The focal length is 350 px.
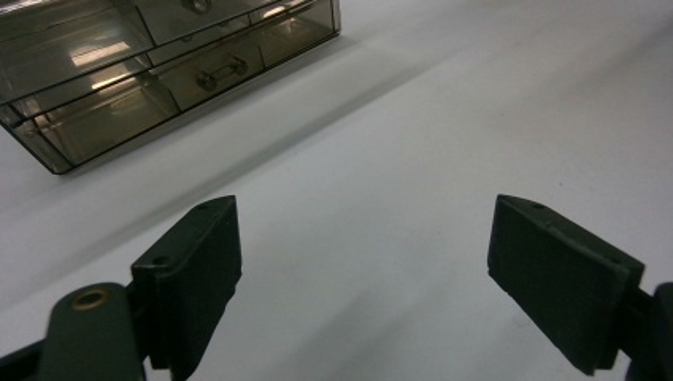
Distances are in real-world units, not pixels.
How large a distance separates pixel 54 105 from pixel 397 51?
0.230 m

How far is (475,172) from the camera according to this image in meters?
0.183

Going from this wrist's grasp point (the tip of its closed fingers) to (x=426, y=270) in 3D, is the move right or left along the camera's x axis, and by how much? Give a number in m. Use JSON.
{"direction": "right", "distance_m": 0.029}

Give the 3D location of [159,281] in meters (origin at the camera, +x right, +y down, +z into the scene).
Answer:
(-0.034, 0.017, 0.065)

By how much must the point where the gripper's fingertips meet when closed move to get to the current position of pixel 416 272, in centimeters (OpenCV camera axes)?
(2.5, 2.8, 3.5)

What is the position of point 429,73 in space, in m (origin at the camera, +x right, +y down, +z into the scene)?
(0.067, -0.085, 0.248)

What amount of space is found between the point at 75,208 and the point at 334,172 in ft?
0.481

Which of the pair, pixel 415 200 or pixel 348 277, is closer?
pixel 348 277

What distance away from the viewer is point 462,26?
0.956ft

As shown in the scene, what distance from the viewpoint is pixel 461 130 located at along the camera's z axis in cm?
20.5

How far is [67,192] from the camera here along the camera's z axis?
201 millimetres

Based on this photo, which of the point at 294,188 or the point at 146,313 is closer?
the point at 146,313

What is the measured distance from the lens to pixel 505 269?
82mm

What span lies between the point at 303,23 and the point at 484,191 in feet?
0.619

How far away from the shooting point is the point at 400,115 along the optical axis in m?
0.220

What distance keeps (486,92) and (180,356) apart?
0.228 metres

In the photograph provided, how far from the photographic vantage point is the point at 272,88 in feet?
0.835

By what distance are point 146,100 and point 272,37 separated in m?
0.099

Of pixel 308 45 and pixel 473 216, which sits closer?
pixel 473 216

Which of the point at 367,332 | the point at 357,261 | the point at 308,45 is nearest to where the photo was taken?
the point at 367,332

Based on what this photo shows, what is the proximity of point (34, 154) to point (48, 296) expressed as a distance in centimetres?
9.1

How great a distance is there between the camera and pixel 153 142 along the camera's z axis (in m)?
0.225

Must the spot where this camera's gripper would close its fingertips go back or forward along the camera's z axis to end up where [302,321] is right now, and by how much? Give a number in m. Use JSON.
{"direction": "forward", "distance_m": 0.026}

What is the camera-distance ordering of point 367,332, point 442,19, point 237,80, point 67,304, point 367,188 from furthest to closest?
point 442,19 → point 237,80 → point 367,188 → point 367,332 → point 67,304

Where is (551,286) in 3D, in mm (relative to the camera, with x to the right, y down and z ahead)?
(43, 19, 68)

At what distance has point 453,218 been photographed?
165 millimetres

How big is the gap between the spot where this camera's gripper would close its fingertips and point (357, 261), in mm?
48
